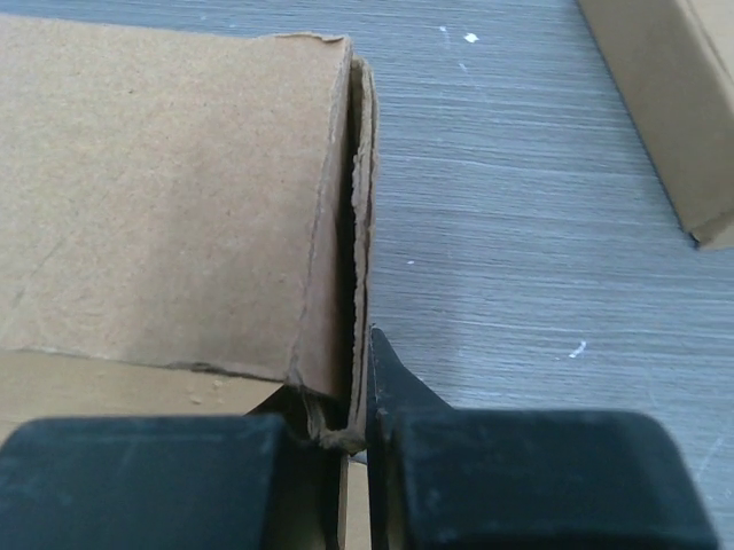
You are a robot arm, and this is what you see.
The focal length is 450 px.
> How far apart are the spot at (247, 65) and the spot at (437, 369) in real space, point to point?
About 18 centimeters, straight-line.
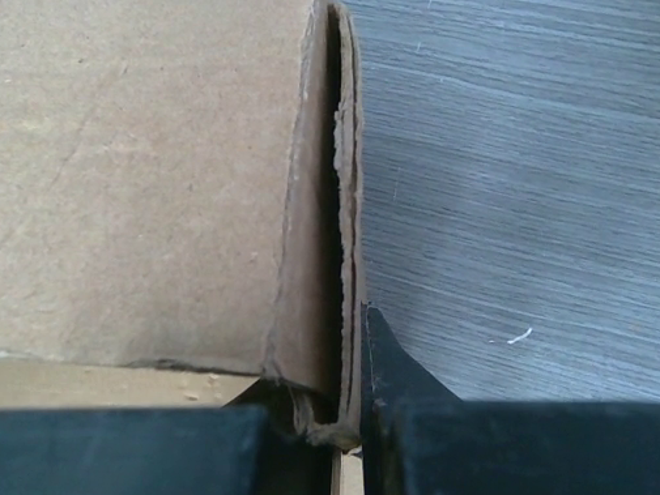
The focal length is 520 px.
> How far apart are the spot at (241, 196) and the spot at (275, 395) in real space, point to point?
About 3 centimeters, straight-line.
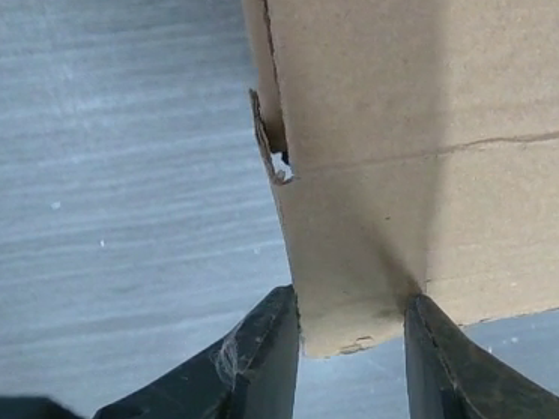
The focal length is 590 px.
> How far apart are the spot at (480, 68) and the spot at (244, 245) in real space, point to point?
About 15 centimeters, straight-line.
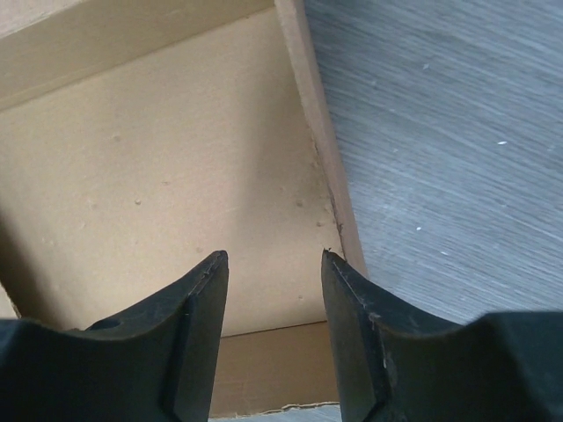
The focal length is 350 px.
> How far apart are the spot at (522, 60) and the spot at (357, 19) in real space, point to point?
About 8 centimeters, straight-line.
